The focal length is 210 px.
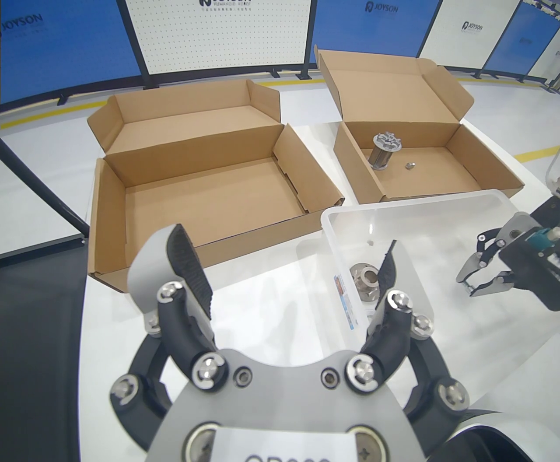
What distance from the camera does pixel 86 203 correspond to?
0.983 m

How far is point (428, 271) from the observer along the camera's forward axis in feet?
1.074

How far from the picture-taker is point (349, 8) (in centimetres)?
162.0

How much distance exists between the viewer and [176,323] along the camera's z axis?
0.075 m

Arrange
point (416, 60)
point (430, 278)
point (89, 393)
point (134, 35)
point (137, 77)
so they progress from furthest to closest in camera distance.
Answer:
1. point (137, 77)
2. point (134, 35)
3. point (416, 60)
4. point (430, 278)
5. point (89, 393)

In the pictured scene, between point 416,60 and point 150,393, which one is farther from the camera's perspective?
point 416,60

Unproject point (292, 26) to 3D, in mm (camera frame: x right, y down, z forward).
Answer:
(130, -1687, 1616)

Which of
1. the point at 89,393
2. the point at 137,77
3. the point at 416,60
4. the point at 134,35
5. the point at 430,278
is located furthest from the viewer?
the point at 137,77

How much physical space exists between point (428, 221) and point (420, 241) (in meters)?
0.042

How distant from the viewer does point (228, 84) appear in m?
0.494

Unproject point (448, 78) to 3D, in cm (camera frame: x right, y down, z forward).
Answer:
(43.5, -39.0, 48.8)

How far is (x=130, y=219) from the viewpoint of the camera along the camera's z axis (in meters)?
0.344

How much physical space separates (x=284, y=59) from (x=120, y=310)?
2261mm

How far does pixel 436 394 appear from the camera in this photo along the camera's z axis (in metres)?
0.062

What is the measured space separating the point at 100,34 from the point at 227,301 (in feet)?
6.785

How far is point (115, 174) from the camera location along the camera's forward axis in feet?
1.159

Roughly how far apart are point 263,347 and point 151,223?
26.3 centimetres

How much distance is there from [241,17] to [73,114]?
56.35 inches

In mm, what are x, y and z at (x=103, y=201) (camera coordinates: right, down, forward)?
(-248, -44, 289)

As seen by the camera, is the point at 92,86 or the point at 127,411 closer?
the point at 127,411

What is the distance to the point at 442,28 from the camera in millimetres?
1898

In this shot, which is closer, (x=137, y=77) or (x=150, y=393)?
(x=150, y=393)

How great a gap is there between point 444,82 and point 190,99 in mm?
637
